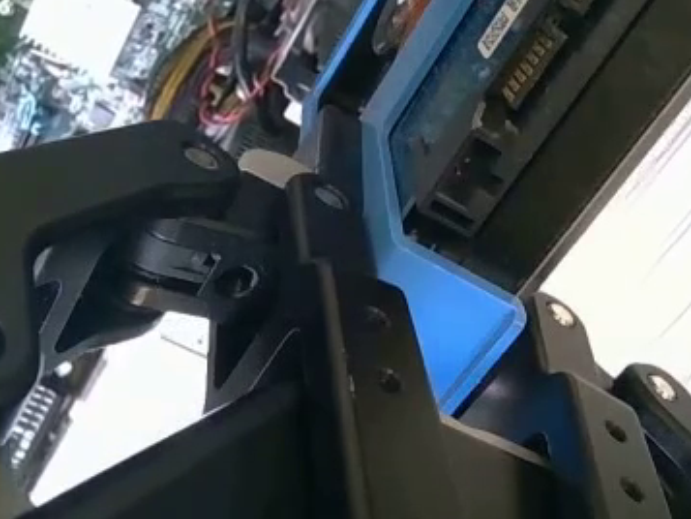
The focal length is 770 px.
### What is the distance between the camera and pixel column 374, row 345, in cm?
~8.6 centimetres

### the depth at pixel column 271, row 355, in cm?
~9.8 centimetres

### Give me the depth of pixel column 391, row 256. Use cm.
~11.4 centimetres

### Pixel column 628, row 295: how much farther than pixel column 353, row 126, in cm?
~32.8 centimetres

